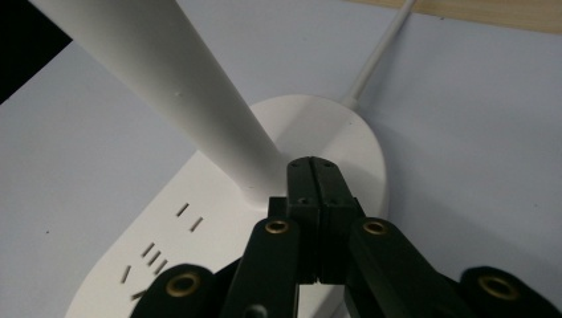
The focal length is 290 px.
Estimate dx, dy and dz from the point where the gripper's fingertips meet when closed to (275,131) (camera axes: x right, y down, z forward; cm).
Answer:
(-1.2, -2.0, 2.9)

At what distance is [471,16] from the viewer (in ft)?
0.558

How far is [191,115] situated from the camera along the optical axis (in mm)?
77

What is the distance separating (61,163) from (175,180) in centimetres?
16.8

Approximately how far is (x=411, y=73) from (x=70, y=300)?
0.806ft

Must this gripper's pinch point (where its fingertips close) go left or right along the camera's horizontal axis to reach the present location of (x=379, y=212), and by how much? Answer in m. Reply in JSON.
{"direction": "right", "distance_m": 0.028}

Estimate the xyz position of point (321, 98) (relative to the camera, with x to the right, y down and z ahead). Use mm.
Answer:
(20, -30, 142)

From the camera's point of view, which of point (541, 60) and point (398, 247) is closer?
point (398, 247)

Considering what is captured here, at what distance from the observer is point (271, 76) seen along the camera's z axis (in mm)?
206

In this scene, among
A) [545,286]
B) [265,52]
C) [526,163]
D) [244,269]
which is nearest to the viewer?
[244,269]

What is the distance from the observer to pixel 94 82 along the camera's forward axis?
0.297 meters

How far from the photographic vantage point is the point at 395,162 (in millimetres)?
145

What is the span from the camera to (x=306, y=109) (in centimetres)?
14.2

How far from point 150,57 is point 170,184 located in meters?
0.100

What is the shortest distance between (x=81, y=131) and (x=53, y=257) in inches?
4.54

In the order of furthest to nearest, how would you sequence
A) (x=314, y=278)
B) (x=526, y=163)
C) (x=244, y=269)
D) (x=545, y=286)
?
1. (x=526, y=163)
2. (x=545, y=286)
3. (x=314, y=278)
4. (x=244, y=269)

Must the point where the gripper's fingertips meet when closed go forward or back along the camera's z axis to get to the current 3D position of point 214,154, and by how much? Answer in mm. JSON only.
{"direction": "back", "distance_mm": 24}

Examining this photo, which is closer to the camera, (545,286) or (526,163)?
(545,286)

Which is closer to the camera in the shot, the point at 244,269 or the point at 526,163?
the point at 244,269

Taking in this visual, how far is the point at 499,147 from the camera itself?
13.1 centimetres

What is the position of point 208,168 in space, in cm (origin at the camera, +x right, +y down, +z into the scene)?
(-3.6, 0.5, 14.5)

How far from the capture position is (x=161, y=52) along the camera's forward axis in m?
0.062

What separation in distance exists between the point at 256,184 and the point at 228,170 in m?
0.011

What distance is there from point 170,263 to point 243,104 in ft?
0.272

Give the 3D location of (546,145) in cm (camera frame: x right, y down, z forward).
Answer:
(11.6, -0.6, 12.4)

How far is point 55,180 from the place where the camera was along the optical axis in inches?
9.45

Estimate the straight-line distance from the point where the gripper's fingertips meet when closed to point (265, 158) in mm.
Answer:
30
